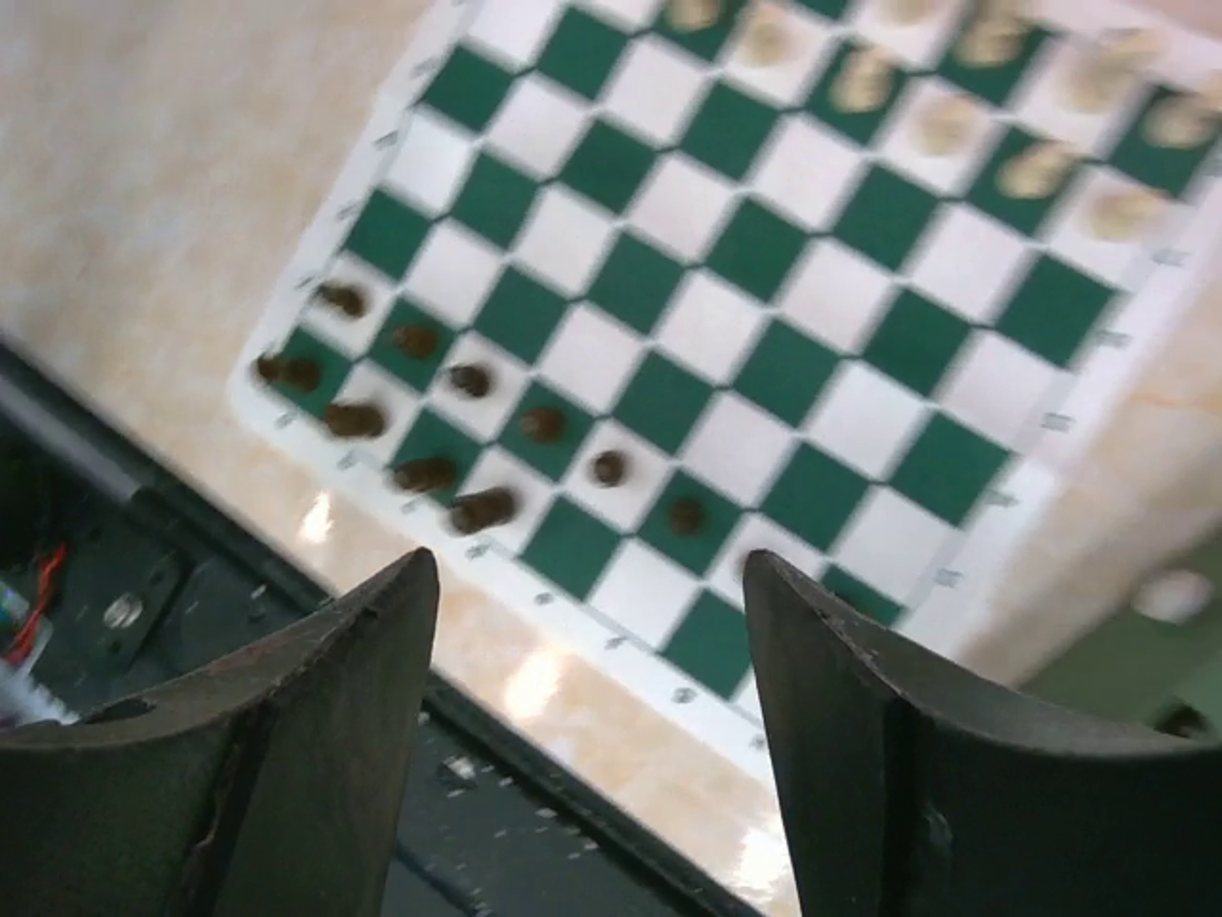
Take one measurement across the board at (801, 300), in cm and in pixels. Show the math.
Actual size: about 33.6 cm
Edges: (403, 61), (1074, 464)
Size in pixels = sqrt((1074 - 403)^2 + (464 - 61)^2) = 783 px
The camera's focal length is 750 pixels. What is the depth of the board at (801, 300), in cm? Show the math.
Depth = focal length * actual size / size in pixels = 750 * 33.6 / 783 = 32.2 cm
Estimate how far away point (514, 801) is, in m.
0.336
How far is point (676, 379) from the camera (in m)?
0.318
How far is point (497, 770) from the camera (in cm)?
33.8
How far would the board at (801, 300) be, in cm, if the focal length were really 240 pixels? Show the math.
Depth = focal length * actual size / size in pixels = 240 * 33.6 / 783 = 10.3 cm
